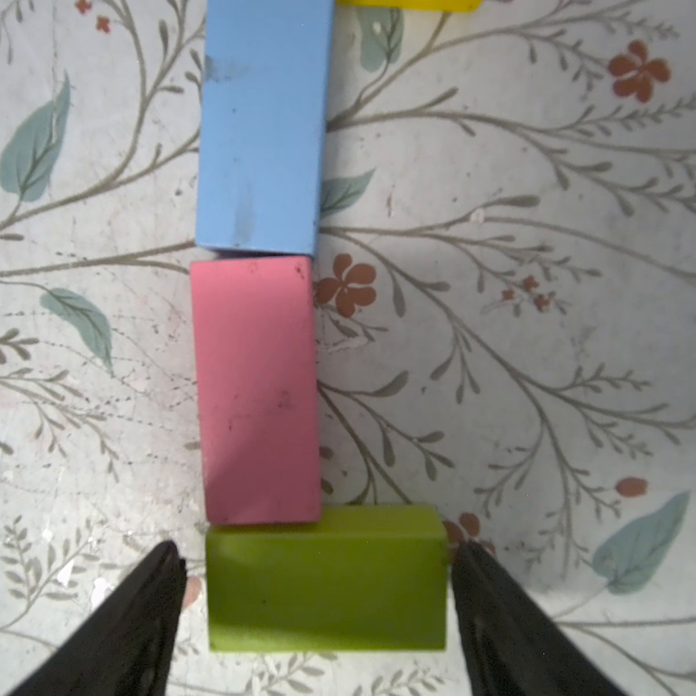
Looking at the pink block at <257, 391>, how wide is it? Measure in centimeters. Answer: 2.9 centimetres
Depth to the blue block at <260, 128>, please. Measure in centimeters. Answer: 9.0 centimetres
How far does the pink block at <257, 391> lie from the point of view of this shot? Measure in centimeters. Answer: 9.4 centimetres
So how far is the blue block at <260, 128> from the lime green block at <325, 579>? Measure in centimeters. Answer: 10.2 centimetres
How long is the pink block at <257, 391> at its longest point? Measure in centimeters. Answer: 6.0 centimetres
